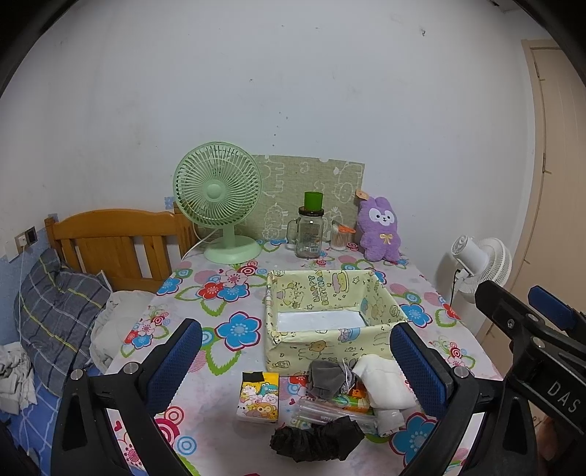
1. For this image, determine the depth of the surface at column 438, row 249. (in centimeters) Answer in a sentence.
The estimated depth of the surface at column 438, row 249 from the camera is 84.0 cm.
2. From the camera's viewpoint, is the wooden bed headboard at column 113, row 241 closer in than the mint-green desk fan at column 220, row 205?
no
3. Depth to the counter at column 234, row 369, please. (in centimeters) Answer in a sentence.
The camera is separated from the counter at column 234, row 369 by 30.5 cm.
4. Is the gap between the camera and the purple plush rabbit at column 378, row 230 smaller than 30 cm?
no
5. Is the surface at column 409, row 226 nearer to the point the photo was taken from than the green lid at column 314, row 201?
no
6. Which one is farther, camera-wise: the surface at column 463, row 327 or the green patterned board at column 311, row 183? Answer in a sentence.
Of the surface at column 463, row 327 and the green patterned board at column 311, row 183, the more remote from the camera is the green patterned board at column 311, row 183.
